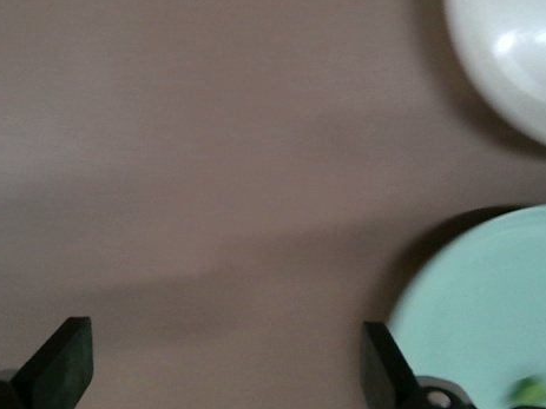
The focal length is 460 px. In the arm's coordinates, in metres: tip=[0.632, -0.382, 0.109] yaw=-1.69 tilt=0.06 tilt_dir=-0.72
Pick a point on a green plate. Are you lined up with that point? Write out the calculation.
Green plate: at (505, 317)
Where the gripper would land: (232, 266)
Error right in the image ≈ 0.168 m
Error up in the image ≈ -0.036 m
Image right, in the arm's axes = (cos(yaw), sin(yaw)) = (cos(-1.69), sin(-1.69)) = (-0.119, -0.993)
Image up, in the arm's axes = (-sin(yaw), cos(yaw)) = (0.993, -0.119)
Move = error right × image right + error up × image up = 0.168 × (-0.119, -0.993) + (-0.036) × (0.993, -0.119) = (-0.056, -0.163) m
Target = tip + move = (0.632, -0.382) + (-0.056, -0.163) = (0.576, -0.545) m
Distance to move = √((-0.056)² + (-0.163)²) = 0.172 m
Lined up (within 0.02 m)? 0.172 ≥ 0.02, so no
